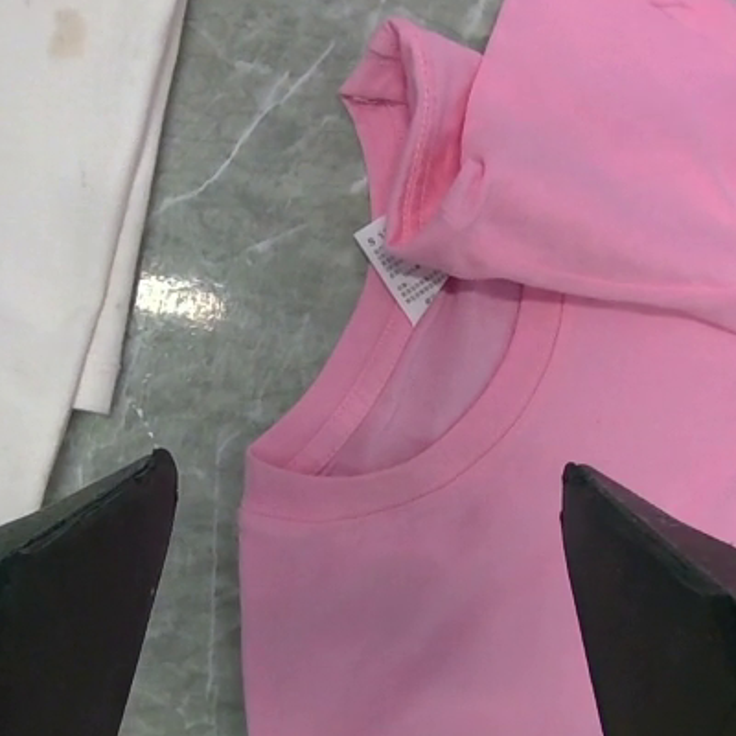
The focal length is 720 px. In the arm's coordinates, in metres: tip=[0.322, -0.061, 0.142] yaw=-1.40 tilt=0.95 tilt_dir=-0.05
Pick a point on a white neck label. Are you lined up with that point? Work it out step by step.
White neck label: at (400, 278)
Where the gripper would land if lowered vertically: (281, 447)
Offset right in the image: about 0.044 m
Offset up in the image: about 0.066 m
Image right, in the arm's axes = (cos(yaw), sin(yaw)) = (cos(-1.40), sin(-1.40)) = (0.170, -0.985)
Image up, in the arm's axes = (-sin(yaw), cos(yaw)) = (0.985, 0.170)
Move = offset right * image right + offset up * image up = 0.044 * (0.170, -0.985) + 0.066 * (0.985, 0.170) = (0.072, -0.032) m
Goal = tip + move = (0.322, -0.061) + (0.072, -0.032) = (0.394, -0.093) m
Length of the move = sqrt(0.072^2 + (-0.032)^2) = 0.079 m
Lined up (within 0.02 m)? 0.079 >= 0.02, so no
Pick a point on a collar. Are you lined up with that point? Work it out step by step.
Collar: at (398, 479)
Where the gripper would land if lowered vertically: (281, 447)
Offset right in the image: about 0.046 m
Offset up in the image: about -0.012 m
Image right, in the arm's axes = (cos(yaw), sin(yaw)) = (cos(-1.40), sin(-1.40)) = (0.170, -0.985)
Image up, in the arm's axes = (-sin(yaw), cos(yaw)) = (0.985, 0.170)
Move = offset right * image right + offset up * image up = 0.046 * (0.170, -0.985) + (-0.012) * (0.985, 0.170) = (-0.004, -0.047) m
Goal = tip + move = (0.322, -0.061) + (-0.004, -0.047) = (0.318, -0.108) m
Length of the move = sqrt((-0.004)^2 + (-0.047)^2) = 0.047 m
Lined up (within 0.02 m)? 0.047 >= 0.02, so no
